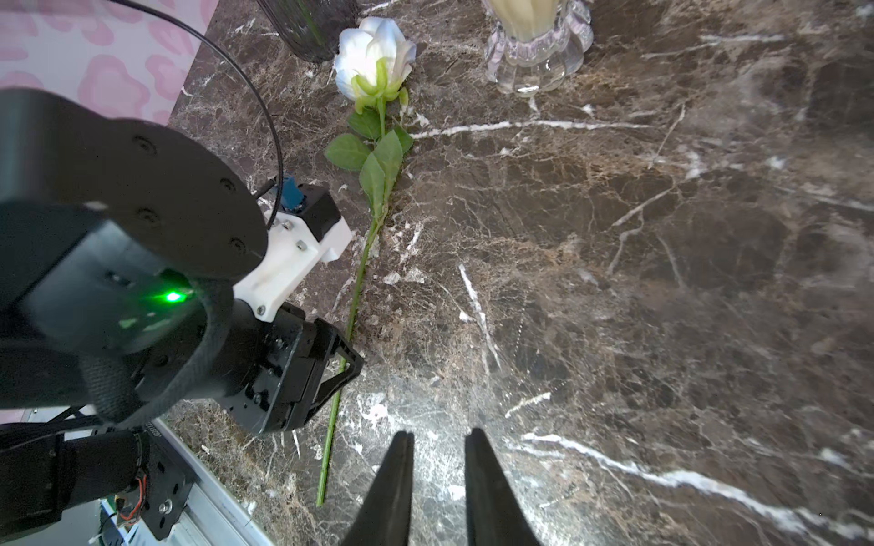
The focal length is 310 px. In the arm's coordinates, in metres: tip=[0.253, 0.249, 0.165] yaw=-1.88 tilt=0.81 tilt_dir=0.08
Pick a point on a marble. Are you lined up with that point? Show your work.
Marble: pixel (617, 302)
Going straight down, the gripper lands at: (510, 399)
Offset right in the image ~ 0.079 m
Offset up in the image ~ 0.064 m
Image right, in the arm's axes = (cos(yaw), sin(yaw)) = (cos(-1.88), sin(-1.88)) = (-0.304, -0.953)
Image up, in the arm's axes = (-sin(yaw), cos(yaw)) = (0.953, -0.304)
Move = offset right * image right + offset up * image up = 0.079 * (-0.304, -0.953) + 0.064 * (0.953, -0.304) = (0.037, -0.095) m
Target = tip + move = (0.253, 0.249) + (0.037, -0.095) = (0.290, 0.154) m
Length of the move = sqrt(0.037**2 + (-0.095)**2) = 0.102 m
Lined up (within 0.02 m)? 0.102 >= 0.02, so no
